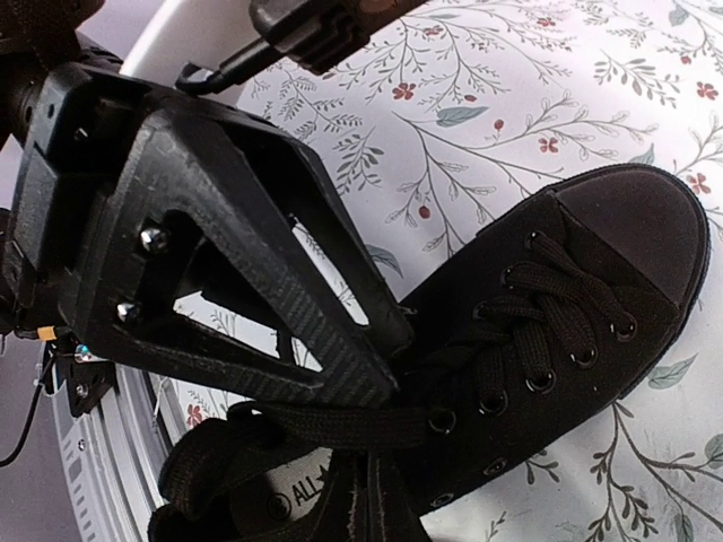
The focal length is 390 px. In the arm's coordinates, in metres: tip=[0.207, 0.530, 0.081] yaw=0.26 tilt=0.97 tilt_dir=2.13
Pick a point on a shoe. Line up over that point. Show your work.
Shoe: at (554, 313)
Going straight down, the gripper lands at: (431, 458)
Gap right in the picture ≈ 0.055 m
Gap up in the picture ≈ 0.041 m
Picture right, in the arm's axes = (cos(yaw), sin(yaw)) = (cos(0.26), sin(0.26)) = (0.966, 0.257)
Picture up, in the arm's axes = (-sin(yaw), cos(yaw)) = (-0.257, 0.966)
Move = gap right × picture right + gap up × picture up = 0.055 × (0.966, 0.257) + 0.041 × (-0.257, 0.966) = (0.043, 0.054) m
Target = tip + move = (0.207, 0.530) + (0.043, 0.054) = (0.250, 0.584) m
Length of the move = √(0.043² + 0.054²) = 0.069 m
Lined up to begin with (within 0.02 m)? 0.069 ≥ 0.02, so no
